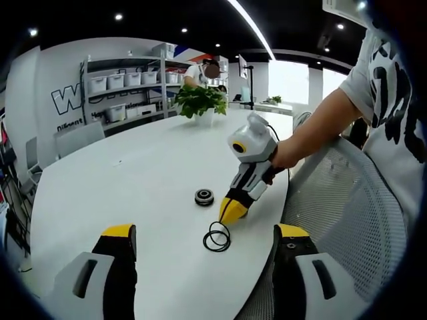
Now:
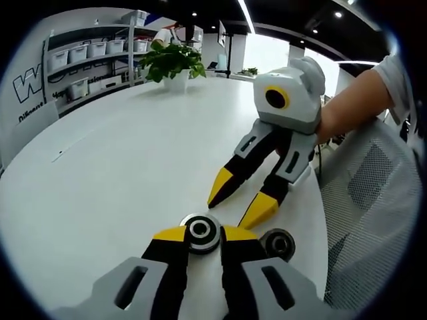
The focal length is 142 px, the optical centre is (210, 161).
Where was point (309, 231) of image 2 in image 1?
[266, 209]
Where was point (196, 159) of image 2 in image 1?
[210, 171]
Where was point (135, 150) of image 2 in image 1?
[176, 165]
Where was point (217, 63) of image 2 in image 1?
[241, 95]
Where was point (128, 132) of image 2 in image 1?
[171, 155]
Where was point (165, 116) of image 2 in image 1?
[195, 146]
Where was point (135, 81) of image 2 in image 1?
[169, 111]
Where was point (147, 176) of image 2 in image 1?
[183, 177]
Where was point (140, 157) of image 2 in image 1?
[179, 168]
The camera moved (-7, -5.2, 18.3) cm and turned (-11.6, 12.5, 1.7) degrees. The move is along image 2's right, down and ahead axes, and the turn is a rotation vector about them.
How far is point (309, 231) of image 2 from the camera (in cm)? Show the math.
In image 1: (266, 209)
Lens distortion: too large to triangulate
Estimated depth ≈ 13.7 cm
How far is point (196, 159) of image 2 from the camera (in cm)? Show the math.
In image 1: (210, 171)
Lens distortion: small
Corrected for the turn = (210, 171) rotated by (11.6, -12.5, -1.7) degrees = (178, 142)
Disparity in x = 178 - 196 = -18 px
Pixels from centre = 178 - 210 = -32 px
Depth = (focal length × move right - pixels from centre × move ahead) / disparity = (142 × (-7) - (-32) × 18.3) / (-18) = (-994 - (-585.6)) / (-18) = -408.4 / (-18) = 22.7 cm
